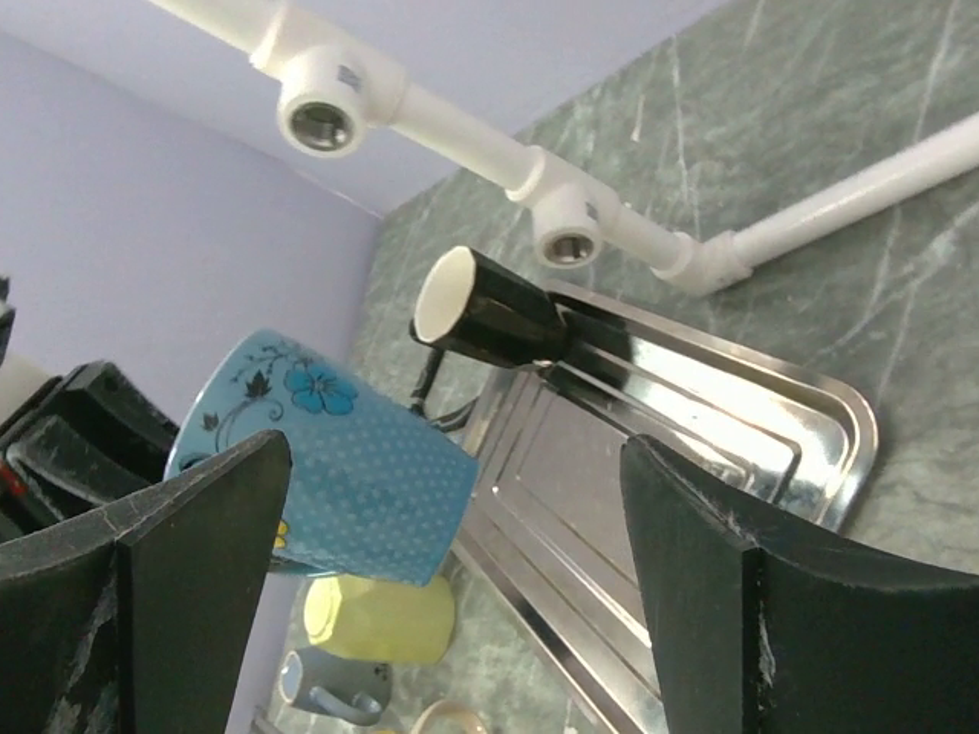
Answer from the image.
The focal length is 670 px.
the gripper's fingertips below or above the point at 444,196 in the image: below
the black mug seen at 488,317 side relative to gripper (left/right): right
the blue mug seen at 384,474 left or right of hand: left
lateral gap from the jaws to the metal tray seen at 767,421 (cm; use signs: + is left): -17.9
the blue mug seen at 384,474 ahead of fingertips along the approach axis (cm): 4.4
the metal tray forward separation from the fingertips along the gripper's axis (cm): 15.1
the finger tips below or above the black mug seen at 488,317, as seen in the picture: below
